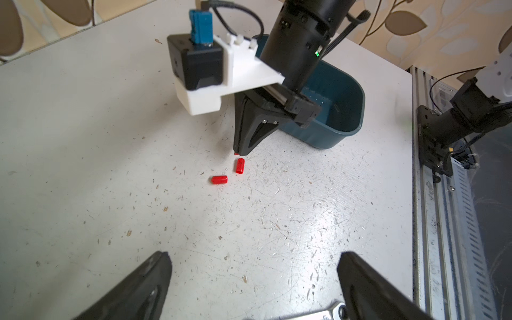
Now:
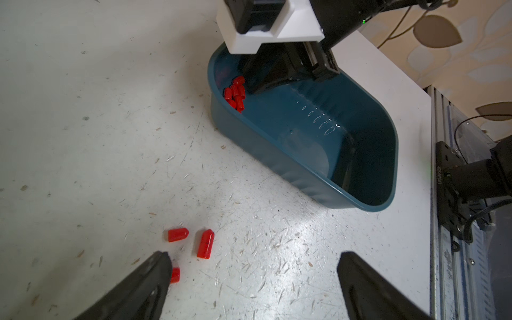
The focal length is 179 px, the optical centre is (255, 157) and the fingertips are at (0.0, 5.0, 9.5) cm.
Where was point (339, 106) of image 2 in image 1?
[322, 84]
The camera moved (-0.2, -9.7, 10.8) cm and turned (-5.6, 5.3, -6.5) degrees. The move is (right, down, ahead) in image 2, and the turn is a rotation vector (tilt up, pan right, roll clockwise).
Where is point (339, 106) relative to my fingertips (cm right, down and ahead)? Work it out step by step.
In image 1: (322, 84)
Lens distortion: small, but non-square pixels can throw off triangulation
Depth ≈ 28.1 cm
Right of the camera ≈ 13.2 cm
Down from the camera ≈ -7.5 cm
Offset = (right, down, depth) − fingertips = (13.2, -7.5, 28.1) − (0.0, 5.0, 9.5) = (13.2, -12.5, 18.6) cm
If I closed now, would that point be between the fingertips? no
